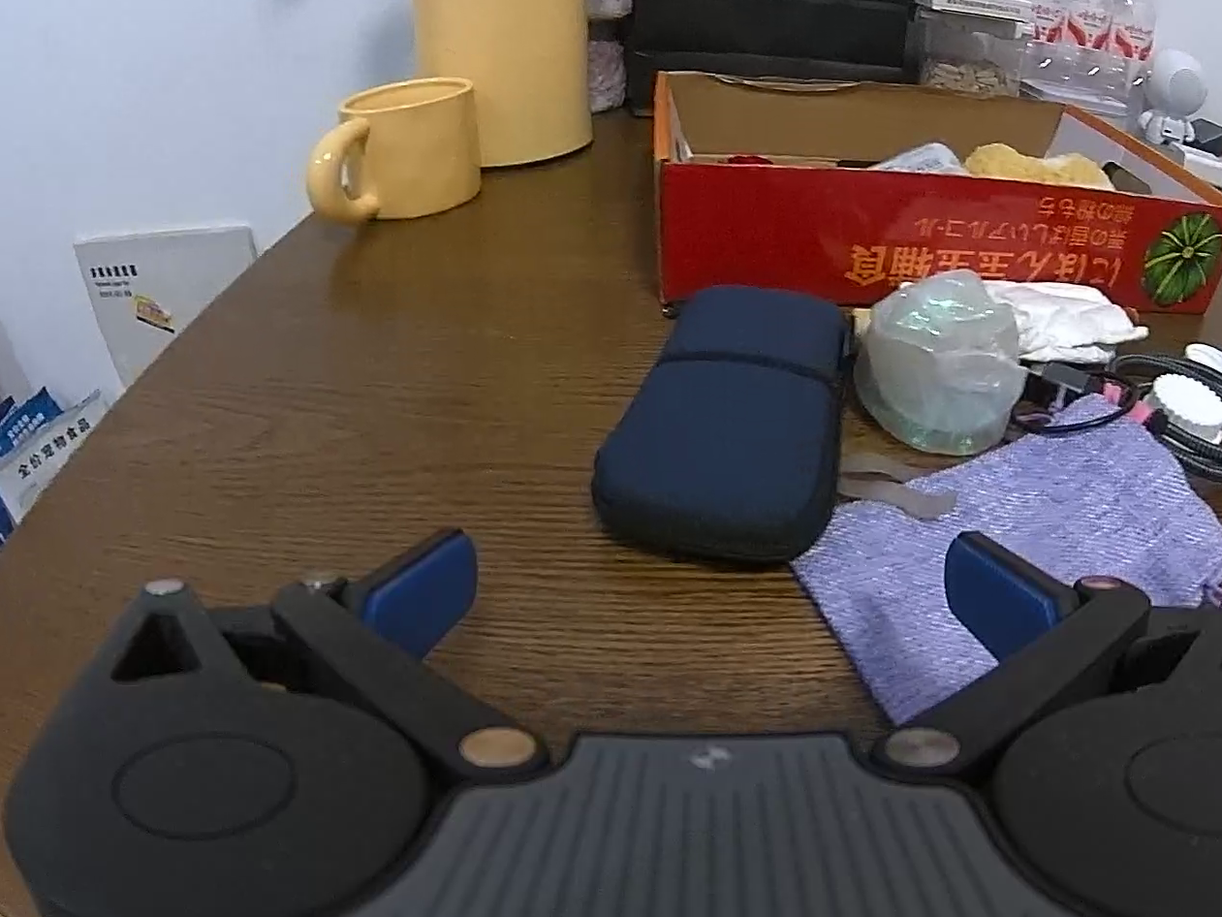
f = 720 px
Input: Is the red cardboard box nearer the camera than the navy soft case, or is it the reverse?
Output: the navy soft case
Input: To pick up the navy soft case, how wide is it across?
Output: 0.068 m
